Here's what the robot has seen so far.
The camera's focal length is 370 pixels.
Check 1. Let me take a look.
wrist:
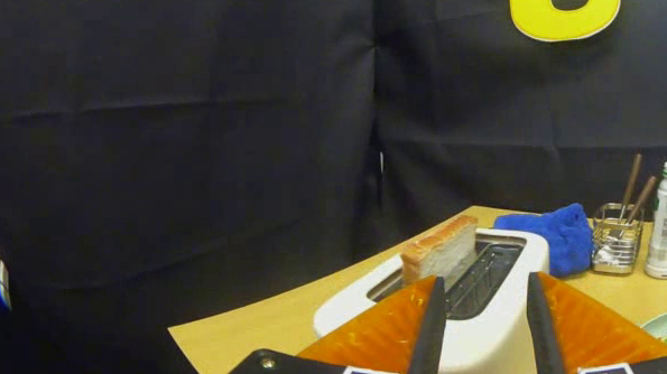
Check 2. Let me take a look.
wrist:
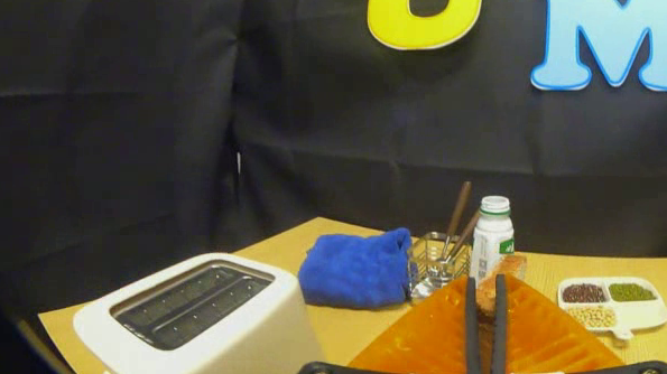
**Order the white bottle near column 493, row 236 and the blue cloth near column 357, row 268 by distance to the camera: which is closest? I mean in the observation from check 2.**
the white bottle

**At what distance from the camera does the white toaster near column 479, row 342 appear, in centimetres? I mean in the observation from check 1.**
17.0 centimeters

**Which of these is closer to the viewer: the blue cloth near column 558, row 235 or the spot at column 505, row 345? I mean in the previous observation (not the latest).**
the spot at column 505, row 345

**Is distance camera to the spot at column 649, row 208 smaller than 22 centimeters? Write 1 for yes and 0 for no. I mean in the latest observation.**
0

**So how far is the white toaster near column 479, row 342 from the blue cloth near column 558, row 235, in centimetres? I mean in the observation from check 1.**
40.6 centimeters

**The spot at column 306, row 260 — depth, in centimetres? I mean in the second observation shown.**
55.4 centimeters

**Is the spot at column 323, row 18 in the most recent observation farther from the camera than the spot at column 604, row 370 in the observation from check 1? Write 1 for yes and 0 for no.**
1

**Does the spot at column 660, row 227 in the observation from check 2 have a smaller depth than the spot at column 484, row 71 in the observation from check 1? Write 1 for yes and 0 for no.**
1

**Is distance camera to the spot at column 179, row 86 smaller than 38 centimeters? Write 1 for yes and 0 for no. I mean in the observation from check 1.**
0

